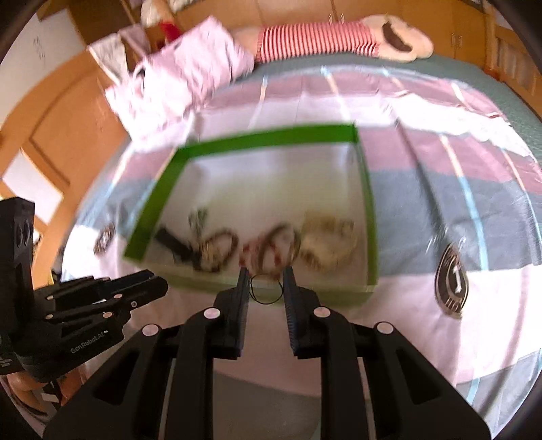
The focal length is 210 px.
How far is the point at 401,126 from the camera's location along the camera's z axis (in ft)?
0.924

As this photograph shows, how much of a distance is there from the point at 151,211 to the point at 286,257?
0.196 m

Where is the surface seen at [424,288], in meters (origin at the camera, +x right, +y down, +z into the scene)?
(0.168, 0.072, 0.168)

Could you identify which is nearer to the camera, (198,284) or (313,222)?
(198,284)

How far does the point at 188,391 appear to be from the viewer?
0.135ft

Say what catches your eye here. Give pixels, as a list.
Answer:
- striped soft toy [318, 37]

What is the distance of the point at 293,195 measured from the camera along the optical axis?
0.282 metres

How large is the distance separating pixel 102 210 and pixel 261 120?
473 millimetres

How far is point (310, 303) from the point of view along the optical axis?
86mm

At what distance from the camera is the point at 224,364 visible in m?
0.185

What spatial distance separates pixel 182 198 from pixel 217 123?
0.257 meters

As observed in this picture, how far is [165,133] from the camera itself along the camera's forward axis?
0.554 m

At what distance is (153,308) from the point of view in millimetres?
242

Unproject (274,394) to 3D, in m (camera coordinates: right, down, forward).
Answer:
(0.007, 0.173, 0.155)

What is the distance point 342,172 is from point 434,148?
0.625 feet

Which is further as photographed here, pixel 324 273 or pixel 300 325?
pixel 324 273

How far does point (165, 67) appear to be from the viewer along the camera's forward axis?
1.600ft

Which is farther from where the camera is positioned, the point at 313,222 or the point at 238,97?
the point at 238,97
